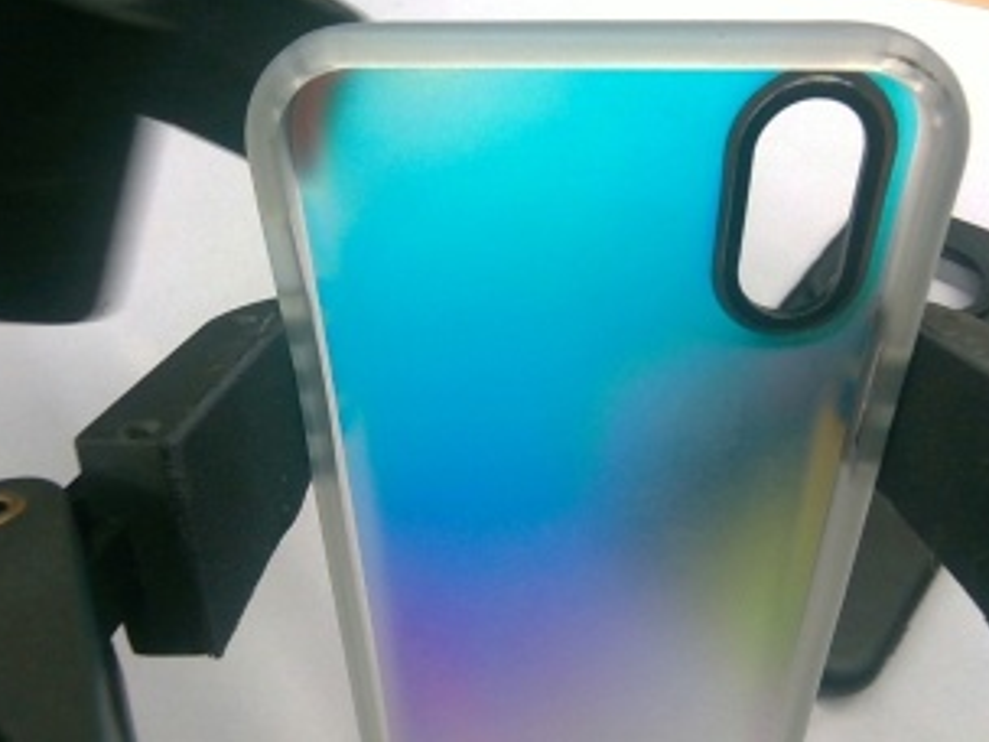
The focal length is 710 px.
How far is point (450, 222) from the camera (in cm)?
7.4
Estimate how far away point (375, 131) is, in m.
0.071
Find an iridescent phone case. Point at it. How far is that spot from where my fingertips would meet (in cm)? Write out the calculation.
Where the fingertips would meet: pixel (588, 392), depth ≈ 11.2 cm
Iridescent phone case: pixel (577, 434), depth ≈ 8.1 cm
Forward = object depth - fingertip depth = 8.1 - 11.2 = -3.1 cm
Right of the fingertips ≈ -0.4 cm
Down from the fingertips ≈ 0.3 cm
Straight-line distance = sqrt(forward^2 + right^2 + down^2) = sqrt((-3.1)^2 + (-0.4)^2 + 0.3^2) = 3.1 cm
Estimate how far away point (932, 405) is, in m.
0.080
